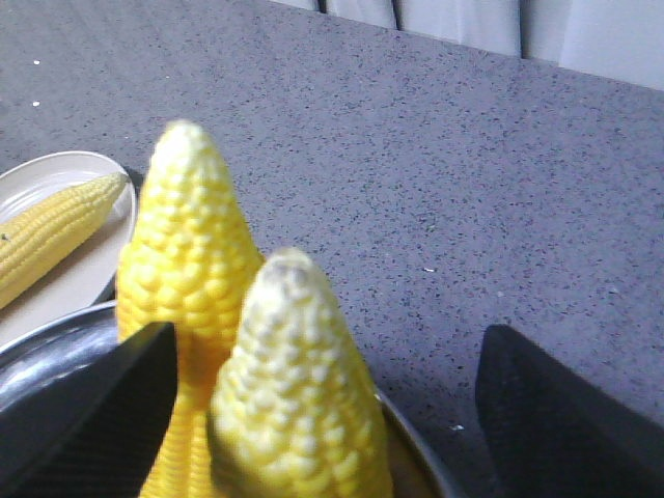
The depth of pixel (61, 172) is 17.8 inches.
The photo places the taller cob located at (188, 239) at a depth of 4.4 inches.
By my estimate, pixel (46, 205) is 14.9 inches from the camera.
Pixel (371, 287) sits 13.1 inches from the camera.
